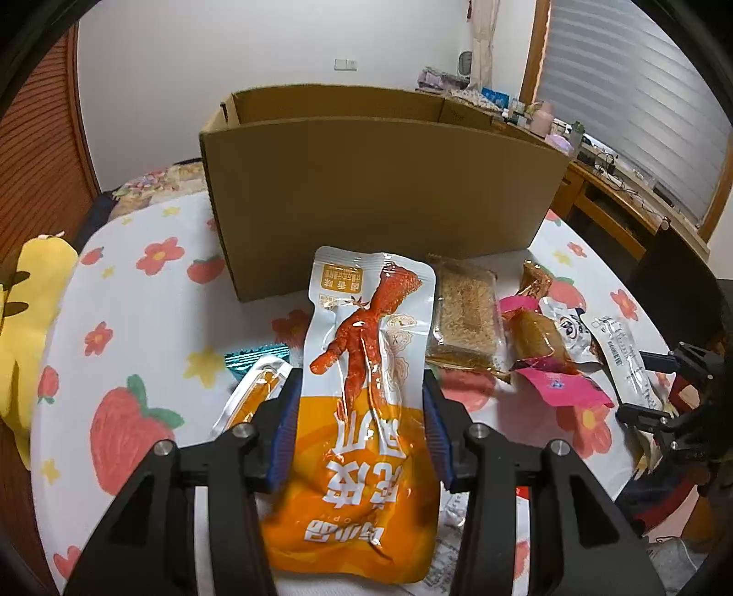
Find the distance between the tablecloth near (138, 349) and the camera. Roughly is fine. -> ~15 cm
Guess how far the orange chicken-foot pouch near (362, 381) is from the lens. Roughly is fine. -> ~12 cm
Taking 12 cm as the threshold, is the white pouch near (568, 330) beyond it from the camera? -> yes
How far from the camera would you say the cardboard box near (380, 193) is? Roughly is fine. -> ~16 cm
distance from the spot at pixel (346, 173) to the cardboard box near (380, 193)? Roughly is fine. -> ~3 cm
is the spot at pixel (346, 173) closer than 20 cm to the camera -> yes
